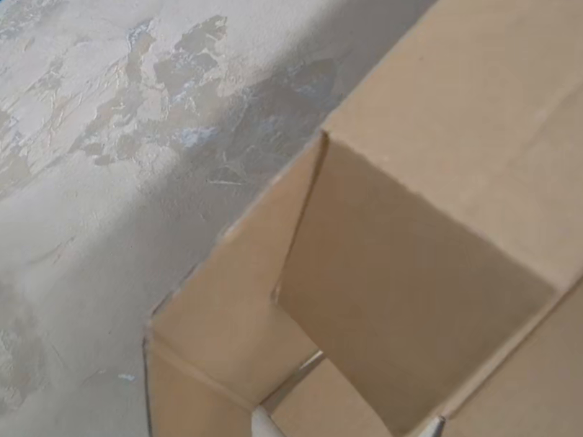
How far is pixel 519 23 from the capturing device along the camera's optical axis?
5.21 inches

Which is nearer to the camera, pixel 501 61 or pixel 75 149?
pixel 501 61

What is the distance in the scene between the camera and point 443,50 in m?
0.128

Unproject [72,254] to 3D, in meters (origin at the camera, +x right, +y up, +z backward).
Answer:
(-0.132, -0.020, -0.271)

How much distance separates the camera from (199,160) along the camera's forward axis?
28.7cm

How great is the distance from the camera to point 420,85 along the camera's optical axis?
12.4 cm

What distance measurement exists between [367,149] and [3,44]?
0.365 meters

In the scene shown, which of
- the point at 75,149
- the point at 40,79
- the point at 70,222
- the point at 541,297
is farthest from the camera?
the point at 40,79

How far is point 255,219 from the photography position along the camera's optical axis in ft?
0.393

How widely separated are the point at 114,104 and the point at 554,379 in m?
0.271

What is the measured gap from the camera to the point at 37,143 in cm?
30.8

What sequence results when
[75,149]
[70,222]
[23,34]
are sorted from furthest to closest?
1. [23,34]
2. [75,149]
3. [70,222]

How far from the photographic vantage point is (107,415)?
0.763ft

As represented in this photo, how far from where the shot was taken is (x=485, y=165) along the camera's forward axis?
11.8cm

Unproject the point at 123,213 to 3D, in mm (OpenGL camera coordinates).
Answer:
(-102, 3, -278)

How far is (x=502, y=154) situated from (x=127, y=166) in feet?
0.744

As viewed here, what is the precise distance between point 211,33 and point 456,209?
0.845ft

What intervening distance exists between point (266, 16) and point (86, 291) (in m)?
0.202

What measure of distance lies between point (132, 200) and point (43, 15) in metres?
0.195

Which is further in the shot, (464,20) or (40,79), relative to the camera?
(40,79)

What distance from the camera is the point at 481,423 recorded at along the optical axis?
0.222m

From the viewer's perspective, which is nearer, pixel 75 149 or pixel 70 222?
pixel 70 222

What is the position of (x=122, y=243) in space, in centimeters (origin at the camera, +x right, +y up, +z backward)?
(-9.9, -1.4, -27.0)
